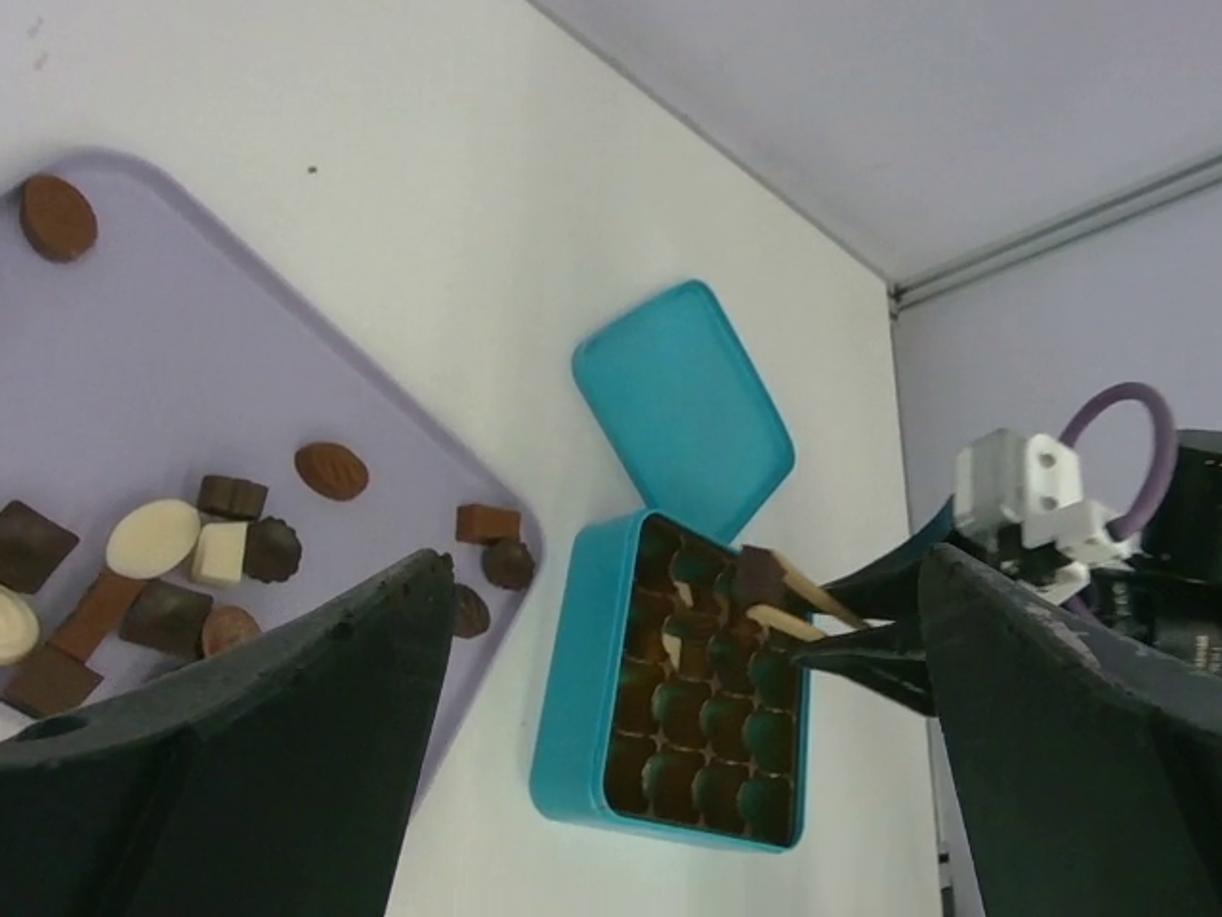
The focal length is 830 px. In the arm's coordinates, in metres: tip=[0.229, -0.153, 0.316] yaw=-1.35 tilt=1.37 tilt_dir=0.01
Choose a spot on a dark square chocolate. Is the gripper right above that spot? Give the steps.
Dark square chocolate: pixel (755, 574)
Where the gripper would land: (151, 702)
Gap right in the picture ≈ 0.199 m
Gap up in the picture ≈ 0.063 m
Picture right, in the arm's axes = (cos(yaw), sin(yaw)) = (cos(-1.35), sin(-1.35)) = (0.219, -0.976)
Picture up, in the arm's axes = (-sin(yaw), cos(yaw)) = (0.976, 0.219)
Move = gap right × picture right + gap up × picture up = 0.199 × (0.219, -0.976) + 0.063 × (0.976, 0.219) = (0.105, -0.180) m
Goal = tip + move = (0.229, -0.153) + (0.105, -0.180) = (0.334, -0.333) m
Distance to move = √(0.105² + (-0.180)²) = 0.208 m
Lined up (within 0.02 m)? 0.208 ≥ 0.02, so no
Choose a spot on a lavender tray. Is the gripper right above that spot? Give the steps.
Lavender tray: pixel (121, 306)
Where the gripper would land: (151, 702)
Gap right in the picture ≈ -0.051 m
Gap up in the picture ≈ 0.167 m
Picture right, in the arm's axes = (cos(yaw), sin(yaw)) = (cos(-1.35), sin(-1.35)) = (0.219, -0.976)
Picture up, in the arm's axes = (-sin(yaw), cos(yaw)) = (0.976, 0.219)
Move = gap right × picture right + gap up × picture up = -0.051 × (0.219, -0.976) + 0.167 × (0.976, 0.219) = (0.152, 0.086) m
Goal = tip + move = (0.229, -0.153) + (0.152, 0.086) = (0.381, -0.067) m
Distance to move = √(0.152² + 0.086²) = 0.175 m
Lined up (within 0.02 m)? 0.175 ≥ 0.02, so no
